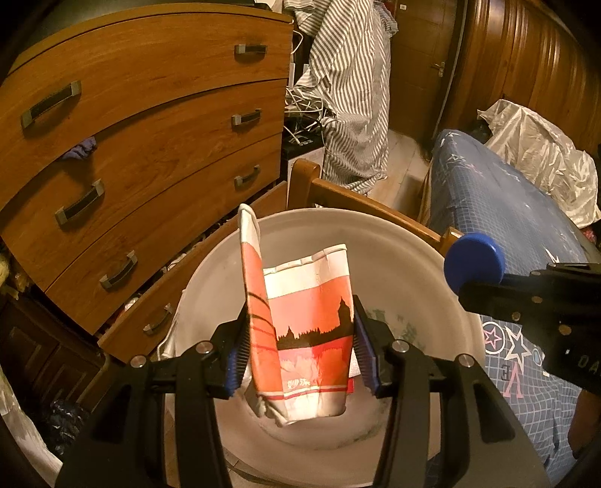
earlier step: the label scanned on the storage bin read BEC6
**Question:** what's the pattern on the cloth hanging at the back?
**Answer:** it has dark and light stripes.

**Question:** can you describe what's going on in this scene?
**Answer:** a black gripper is holding a red and white printed packet over a large pale basin. there's a wooden chest of drawers on the left and a bed with a blue patterned cover on the right. some clothing hangs in the back near a wooden door.

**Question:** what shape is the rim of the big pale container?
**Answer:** round

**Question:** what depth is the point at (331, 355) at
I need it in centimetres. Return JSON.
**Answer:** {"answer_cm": 9.0}

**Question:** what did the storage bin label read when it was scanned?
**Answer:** BEC6

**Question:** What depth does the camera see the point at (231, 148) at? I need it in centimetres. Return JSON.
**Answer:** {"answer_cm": 49.1}

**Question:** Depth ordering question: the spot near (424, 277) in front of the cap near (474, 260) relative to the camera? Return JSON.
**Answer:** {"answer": false}

